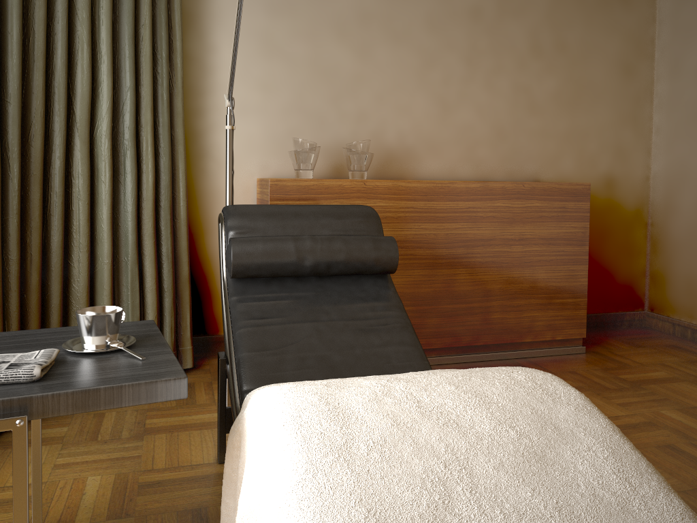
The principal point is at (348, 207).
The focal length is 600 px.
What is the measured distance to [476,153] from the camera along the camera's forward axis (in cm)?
342

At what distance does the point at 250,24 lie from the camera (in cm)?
303

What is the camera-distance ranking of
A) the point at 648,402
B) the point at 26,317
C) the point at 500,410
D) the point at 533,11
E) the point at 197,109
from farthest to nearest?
1. the point at 533,11
2. the point at 197,109
3. the point at 648,402
4. the point at 26,317
5. the point at 500,410

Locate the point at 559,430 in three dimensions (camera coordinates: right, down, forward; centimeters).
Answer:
(35, 37, 101)

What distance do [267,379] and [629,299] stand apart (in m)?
2.91

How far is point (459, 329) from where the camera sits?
9.66 ft

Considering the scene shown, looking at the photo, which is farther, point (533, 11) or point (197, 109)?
point (533, 11)

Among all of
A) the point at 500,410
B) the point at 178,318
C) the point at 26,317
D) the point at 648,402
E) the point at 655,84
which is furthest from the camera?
the point at 655,84

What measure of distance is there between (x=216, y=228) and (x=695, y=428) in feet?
7.29

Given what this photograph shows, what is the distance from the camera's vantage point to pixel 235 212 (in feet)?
6.83

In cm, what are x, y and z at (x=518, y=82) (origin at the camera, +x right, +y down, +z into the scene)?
(98, -72, 347)

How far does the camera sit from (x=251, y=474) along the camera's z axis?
99cm

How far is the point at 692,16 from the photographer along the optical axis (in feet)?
11.4

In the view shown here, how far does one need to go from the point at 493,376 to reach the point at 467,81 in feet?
8.12

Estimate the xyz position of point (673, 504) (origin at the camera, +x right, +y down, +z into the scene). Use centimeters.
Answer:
(48, 44, 89)

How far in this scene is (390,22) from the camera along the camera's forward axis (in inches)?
127

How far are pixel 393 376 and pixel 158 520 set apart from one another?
2.74 ft

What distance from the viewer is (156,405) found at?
2357 mm

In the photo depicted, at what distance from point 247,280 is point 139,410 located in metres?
0.80

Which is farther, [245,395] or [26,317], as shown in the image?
[26,317]

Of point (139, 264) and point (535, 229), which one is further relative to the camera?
point (535, 229)

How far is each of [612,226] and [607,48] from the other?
108 cm

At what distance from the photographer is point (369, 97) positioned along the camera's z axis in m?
3.22
